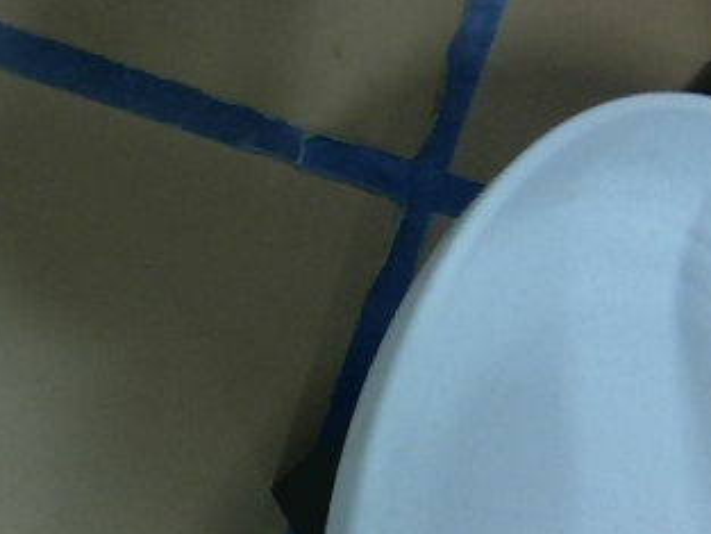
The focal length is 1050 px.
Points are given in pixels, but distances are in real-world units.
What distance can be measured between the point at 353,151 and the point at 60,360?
8.4 cm

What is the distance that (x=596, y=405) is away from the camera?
0.751ft

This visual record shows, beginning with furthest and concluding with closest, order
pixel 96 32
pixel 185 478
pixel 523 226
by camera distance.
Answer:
pixel 185 478 > pixel 96 32 > pixel 523 226

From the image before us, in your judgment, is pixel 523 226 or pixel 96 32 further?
pixel 96 32

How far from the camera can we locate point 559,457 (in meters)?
0.225

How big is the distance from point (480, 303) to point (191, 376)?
76 mm

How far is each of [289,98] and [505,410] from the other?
86mm

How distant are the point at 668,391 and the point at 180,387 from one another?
0.359 feet

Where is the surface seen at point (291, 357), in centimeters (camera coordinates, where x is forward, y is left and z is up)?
(25.3, 1.5, -2.2)

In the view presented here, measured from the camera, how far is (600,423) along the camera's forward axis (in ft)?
0.755

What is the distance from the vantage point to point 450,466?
0.681 ft

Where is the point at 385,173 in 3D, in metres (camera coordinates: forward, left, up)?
(0.253, -0.007, 0.022)

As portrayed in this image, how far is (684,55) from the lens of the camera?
0.888 ft

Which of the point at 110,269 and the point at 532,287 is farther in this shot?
the point at 110,269

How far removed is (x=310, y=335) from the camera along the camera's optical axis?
254 millimetres

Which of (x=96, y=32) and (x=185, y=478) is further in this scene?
(x=185, y=478)

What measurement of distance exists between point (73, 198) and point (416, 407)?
91 mm

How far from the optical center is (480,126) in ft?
0.846

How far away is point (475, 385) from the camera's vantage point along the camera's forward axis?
0.691ft

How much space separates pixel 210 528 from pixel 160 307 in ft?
0.185

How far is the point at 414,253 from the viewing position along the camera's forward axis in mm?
258

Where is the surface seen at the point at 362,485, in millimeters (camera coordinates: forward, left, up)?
(173, -1, -36)

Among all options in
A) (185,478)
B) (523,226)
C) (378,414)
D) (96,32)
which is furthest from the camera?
(185,478)
